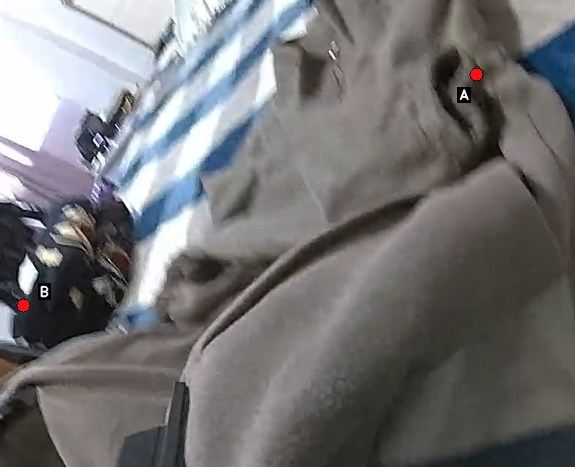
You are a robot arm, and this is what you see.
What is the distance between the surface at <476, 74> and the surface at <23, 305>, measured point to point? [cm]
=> I get 96.1 centimetres.
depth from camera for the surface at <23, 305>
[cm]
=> Maybe 89.0 centimetres.
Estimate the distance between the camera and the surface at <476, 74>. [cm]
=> 28.4 centimetres.
